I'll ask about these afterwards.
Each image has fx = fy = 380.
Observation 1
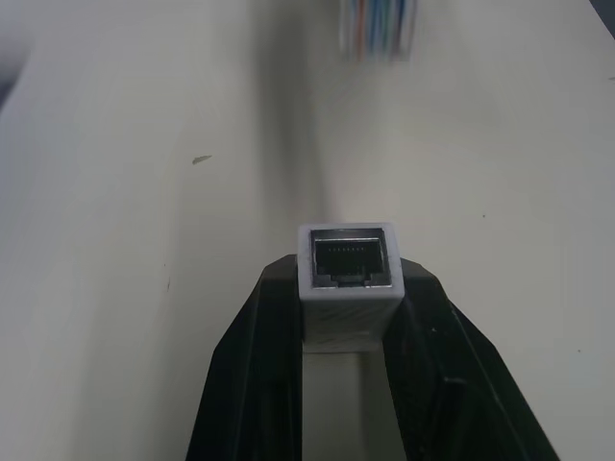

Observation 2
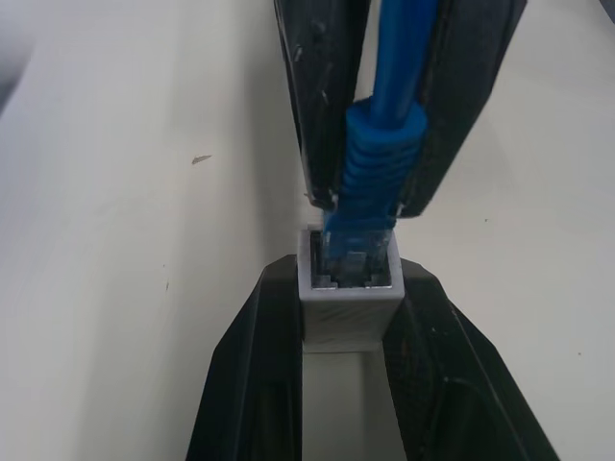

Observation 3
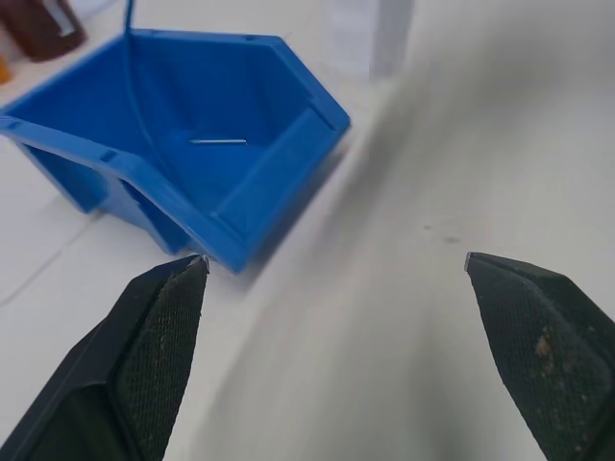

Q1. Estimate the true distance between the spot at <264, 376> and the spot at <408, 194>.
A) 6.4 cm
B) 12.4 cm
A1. B)

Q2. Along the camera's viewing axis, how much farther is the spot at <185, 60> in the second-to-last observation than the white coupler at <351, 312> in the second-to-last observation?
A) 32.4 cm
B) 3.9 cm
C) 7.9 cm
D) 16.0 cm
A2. C)

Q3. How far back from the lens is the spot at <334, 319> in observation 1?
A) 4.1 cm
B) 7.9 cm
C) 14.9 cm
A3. B)

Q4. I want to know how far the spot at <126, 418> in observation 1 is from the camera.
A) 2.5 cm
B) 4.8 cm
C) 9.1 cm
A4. C)

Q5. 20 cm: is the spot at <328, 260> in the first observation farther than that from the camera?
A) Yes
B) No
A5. B)

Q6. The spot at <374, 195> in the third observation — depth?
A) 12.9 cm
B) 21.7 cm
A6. B)

